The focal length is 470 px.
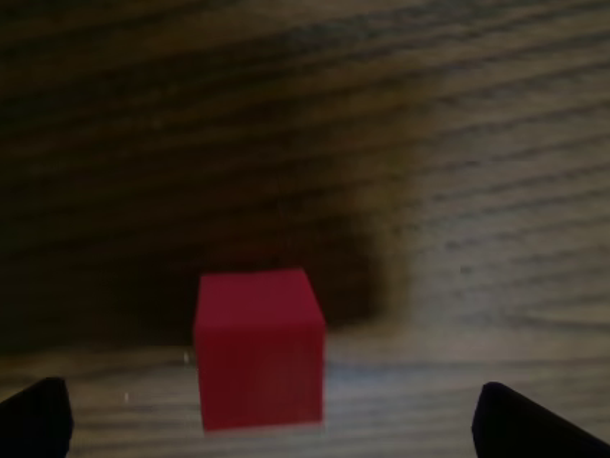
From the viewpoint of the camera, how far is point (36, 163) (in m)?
0.10

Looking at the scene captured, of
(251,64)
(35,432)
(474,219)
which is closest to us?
(35,432)

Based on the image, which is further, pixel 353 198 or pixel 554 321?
pixel 554 321

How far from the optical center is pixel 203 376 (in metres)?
0.09

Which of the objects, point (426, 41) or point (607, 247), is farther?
point (607, 247)

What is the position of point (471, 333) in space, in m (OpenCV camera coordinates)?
(0.046, 0.029, 0.134)

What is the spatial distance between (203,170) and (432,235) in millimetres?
60

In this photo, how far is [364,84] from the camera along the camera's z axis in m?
0.11

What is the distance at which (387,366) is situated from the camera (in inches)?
5.12

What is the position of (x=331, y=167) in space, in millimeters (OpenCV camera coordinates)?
(6, -15, 113)

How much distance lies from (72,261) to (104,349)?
0.081 feet

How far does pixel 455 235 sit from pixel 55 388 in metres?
0.10

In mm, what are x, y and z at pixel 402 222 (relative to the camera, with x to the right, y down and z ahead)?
(24, -2, 120)

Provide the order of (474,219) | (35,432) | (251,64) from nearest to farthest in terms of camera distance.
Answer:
(35,432)
(251,64)
(474,219)

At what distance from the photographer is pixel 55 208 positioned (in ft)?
0.34

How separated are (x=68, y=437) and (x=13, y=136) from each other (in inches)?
2.65

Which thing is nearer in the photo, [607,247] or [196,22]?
[196,22]

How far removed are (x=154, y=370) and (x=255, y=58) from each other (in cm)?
8.2

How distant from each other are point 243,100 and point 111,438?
99 millimetres

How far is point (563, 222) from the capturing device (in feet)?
0.42

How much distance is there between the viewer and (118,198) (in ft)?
0.35

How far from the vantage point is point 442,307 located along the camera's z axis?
131mm

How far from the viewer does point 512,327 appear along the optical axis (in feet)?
0.44
